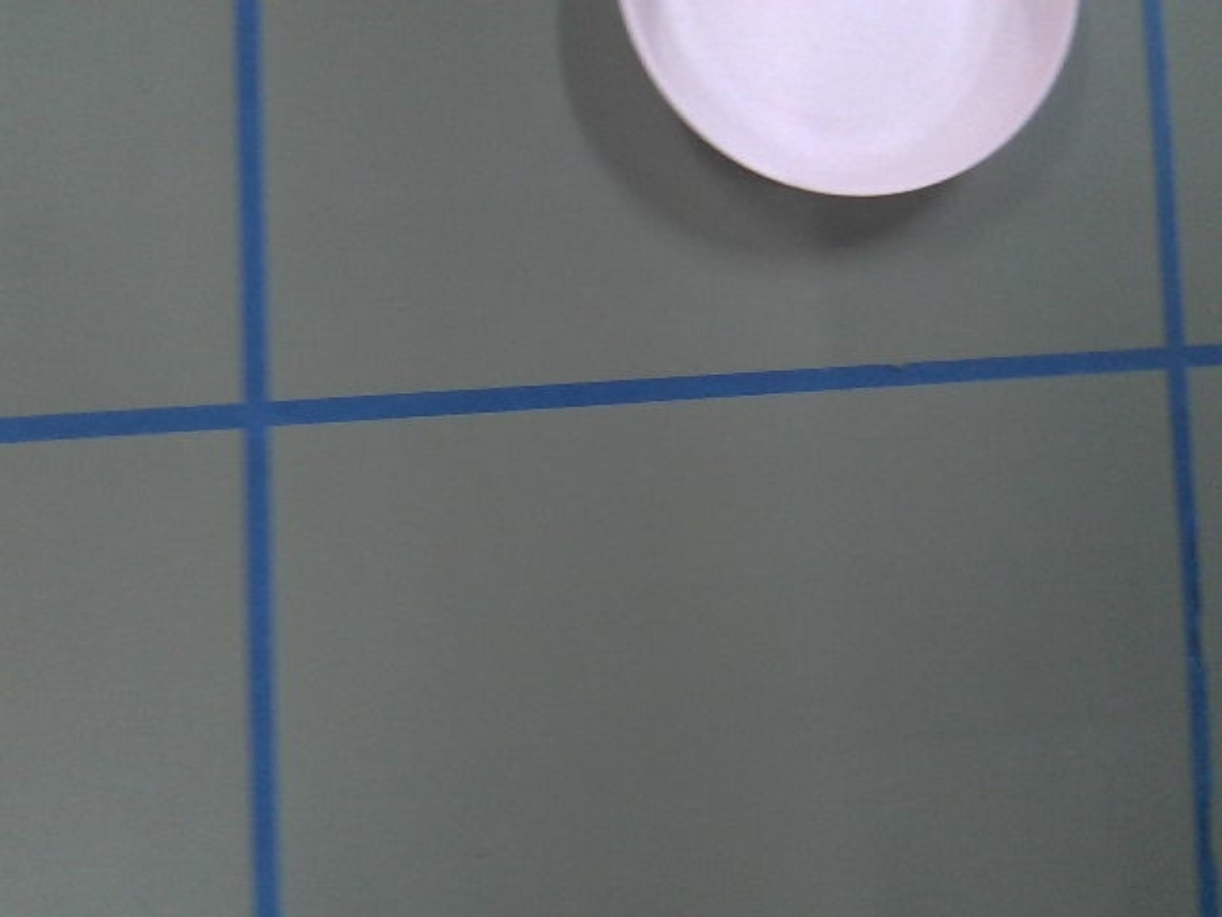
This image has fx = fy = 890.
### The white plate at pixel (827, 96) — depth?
The camera sees the white plate at pixel (827, 96) at a depth of 38.0 centimeters.

